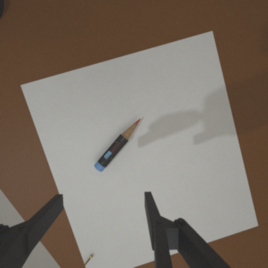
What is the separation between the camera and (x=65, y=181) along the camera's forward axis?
270 mm

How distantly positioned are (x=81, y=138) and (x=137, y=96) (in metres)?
0.12

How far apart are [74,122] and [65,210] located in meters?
0.15

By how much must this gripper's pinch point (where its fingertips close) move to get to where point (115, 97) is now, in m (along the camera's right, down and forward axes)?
(-0.002, -0.128, 0.110)

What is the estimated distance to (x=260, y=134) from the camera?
0.938 feet

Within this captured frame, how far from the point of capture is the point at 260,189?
29.4 cm

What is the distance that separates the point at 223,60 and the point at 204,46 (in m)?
0.04

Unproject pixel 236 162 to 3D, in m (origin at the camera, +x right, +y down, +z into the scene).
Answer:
(0.186, 0.051, 0.287)

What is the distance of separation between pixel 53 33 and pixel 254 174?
0.43 metres

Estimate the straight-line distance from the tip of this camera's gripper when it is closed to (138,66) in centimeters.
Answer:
21.2

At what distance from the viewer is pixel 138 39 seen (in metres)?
0.26

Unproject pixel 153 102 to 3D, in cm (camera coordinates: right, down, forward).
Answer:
(3.3, -5.4, 26.9)

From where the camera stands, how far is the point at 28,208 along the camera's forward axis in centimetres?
27.1

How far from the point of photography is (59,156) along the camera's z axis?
26.6 centimetres

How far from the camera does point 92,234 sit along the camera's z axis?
281mm

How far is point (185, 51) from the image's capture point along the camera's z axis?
0.27 m

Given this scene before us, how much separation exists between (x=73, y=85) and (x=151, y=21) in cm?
16.6

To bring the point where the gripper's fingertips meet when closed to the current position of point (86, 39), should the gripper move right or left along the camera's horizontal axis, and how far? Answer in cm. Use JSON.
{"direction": "left", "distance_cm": 4.8}

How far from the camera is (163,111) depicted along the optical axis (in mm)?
271

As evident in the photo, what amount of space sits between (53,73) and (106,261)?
34.2 cm

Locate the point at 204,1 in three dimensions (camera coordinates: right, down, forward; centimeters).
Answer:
(11.7, -22.0, 26.1)
